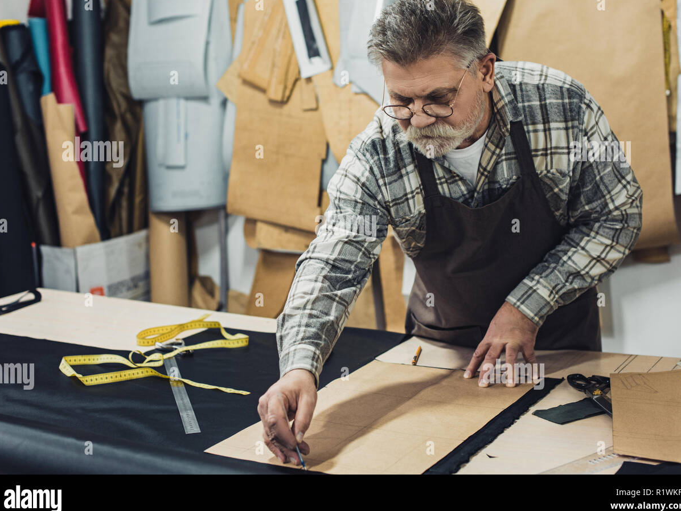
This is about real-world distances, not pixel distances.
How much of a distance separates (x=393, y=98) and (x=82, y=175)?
1986 mm

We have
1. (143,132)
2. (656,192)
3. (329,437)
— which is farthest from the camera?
(143,132)

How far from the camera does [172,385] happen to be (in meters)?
1.36

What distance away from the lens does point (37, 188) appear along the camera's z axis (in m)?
2.77

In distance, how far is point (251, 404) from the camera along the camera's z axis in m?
1.25

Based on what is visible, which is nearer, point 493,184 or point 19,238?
point 493,184

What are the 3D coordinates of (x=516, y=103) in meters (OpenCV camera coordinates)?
(0.38, -0.33, 1.42)

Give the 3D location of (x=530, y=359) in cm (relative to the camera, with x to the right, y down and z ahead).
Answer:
(39, 21, 135)

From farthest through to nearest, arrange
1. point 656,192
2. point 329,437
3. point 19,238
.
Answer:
1. point 19,238
2. point 656,192
3. point 329,437

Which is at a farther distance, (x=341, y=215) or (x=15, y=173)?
(x=15, y=173)

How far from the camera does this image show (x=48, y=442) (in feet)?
3.50

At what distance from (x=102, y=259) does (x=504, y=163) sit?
6.73 feet

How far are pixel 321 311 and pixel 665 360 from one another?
2.38ft

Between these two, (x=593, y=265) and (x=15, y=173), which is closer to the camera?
(x=593, y=265)

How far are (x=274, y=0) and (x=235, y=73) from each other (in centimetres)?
35

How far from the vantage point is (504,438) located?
3.44ft

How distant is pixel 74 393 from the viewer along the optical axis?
4.36 feet

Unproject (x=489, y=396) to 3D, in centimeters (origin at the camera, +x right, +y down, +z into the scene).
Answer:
(27, 26, 121)

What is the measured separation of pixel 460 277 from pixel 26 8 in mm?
2486

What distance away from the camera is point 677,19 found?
6.81 ft

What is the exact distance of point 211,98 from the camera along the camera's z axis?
295cm
